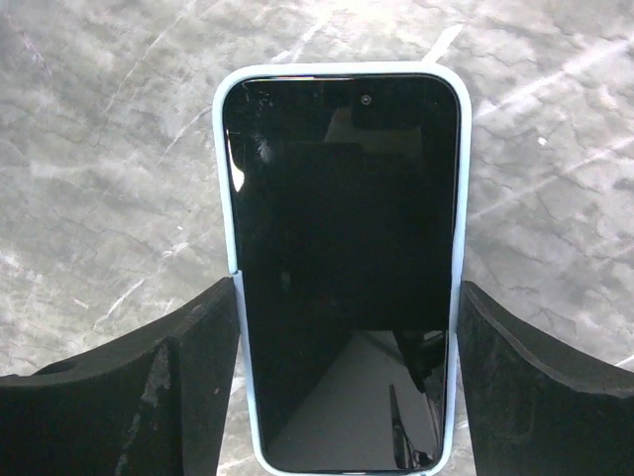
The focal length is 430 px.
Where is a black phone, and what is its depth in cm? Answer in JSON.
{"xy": [343, 136], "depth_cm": 13.1}
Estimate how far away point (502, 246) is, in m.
0.15
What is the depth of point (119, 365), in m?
0.08
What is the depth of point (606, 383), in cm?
6.4
